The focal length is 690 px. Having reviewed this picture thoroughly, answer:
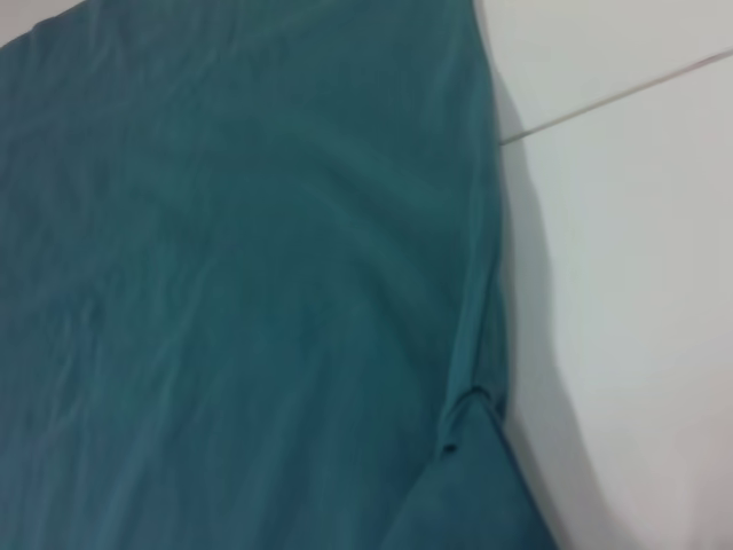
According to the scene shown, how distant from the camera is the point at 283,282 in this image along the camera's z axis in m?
0.326

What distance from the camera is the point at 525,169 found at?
0.299 m

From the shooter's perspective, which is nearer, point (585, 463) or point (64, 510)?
point (585, 463)

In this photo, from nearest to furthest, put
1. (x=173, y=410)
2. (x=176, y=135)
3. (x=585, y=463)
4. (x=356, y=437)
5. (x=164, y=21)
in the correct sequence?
(x=585, y=463), (x=356, y=437), (x=173, y=410), (x=176, y=135), (x=164, y=21)

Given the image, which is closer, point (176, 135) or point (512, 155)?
point (512, 155)

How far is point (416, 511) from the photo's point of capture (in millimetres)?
240

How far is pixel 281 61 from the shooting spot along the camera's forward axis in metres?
0.414

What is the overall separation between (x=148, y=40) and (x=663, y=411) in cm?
42.7

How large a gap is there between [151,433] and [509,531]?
17.1 centimetres

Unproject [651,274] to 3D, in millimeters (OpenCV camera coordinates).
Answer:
(100, -1, 251)

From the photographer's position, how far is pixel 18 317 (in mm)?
406

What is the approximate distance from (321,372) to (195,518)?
77 mm

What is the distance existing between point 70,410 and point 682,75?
32.0cm

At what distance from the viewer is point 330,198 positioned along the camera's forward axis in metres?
0.341

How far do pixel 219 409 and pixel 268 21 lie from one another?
0.843ft

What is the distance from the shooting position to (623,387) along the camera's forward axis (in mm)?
236

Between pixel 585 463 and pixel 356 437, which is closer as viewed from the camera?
pixel 585 463

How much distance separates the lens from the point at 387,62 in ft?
1.215

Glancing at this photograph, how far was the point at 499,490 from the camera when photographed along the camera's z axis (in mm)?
232

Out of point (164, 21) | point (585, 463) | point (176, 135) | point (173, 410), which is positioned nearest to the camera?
point (585, 463)

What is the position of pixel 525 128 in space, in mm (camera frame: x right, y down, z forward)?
(68, -66, 310)

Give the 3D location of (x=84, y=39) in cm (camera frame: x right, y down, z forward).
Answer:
(-22.5, -18.5, 54.5)

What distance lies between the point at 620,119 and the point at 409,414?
14.9cm
